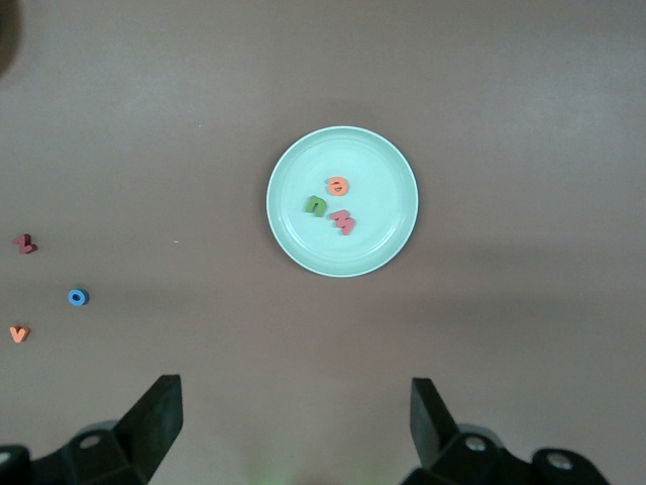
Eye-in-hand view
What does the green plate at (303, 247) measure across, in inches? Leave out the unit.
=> 7.8
